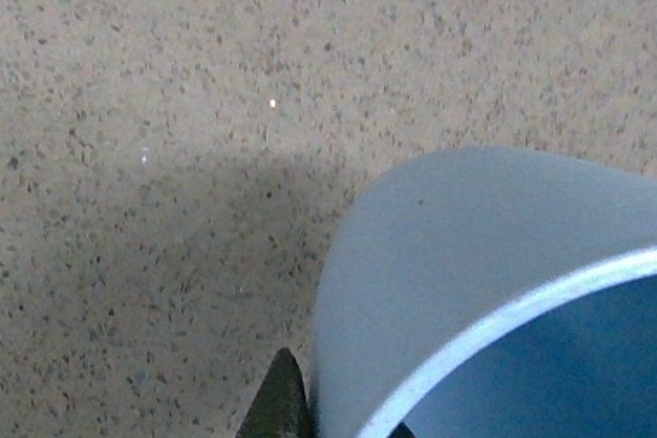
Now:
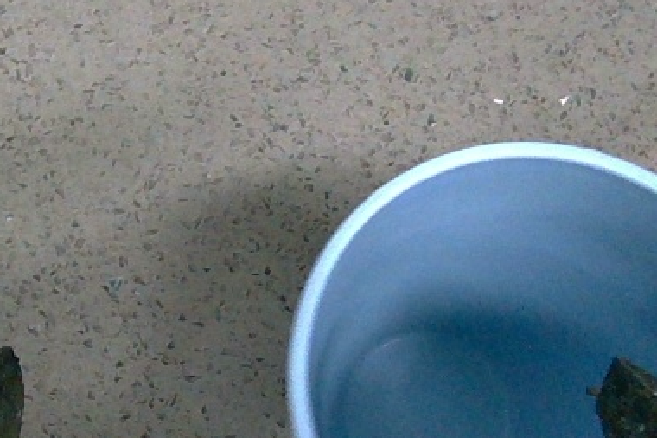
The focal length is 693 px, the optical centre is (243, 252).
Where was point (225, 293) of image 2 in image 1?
[239, 401]
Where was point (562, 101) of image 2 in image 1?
hidden
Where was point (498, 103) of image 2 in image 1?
hidden
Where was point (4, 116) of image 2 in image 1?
[64, 194]
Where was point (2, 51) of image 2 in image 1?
[73, 130]
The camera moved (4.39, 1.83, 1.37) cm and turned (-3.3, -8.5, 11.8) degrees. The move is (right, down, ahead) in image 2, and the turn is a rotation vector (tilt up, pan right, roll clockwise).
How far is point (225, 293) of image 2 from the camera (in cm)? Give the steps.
Same point in image 1: (239, 401)
Lens distortion: small
Without the rotation = (239, 401) rotated by (3.3, 8.5, -11.8) degrees = (368, 349)
Parallax in x = 368 - 225 = 143 px
Pixels from centre = 368 - 243 = 125 px
Depth = (focal length × move right - pixels from centre × move ahead) / parallax = (693 × 4.39 - 125 × 1.37) / 143 = (3042.27 - 171.25) / 143 = 2871.02 / 143 = 20.1 cm
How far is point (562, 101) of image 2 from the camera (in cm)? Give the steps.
Same point in image 1: hidden, so can't triangulate
Estimated depth ≈ 23.0 cm
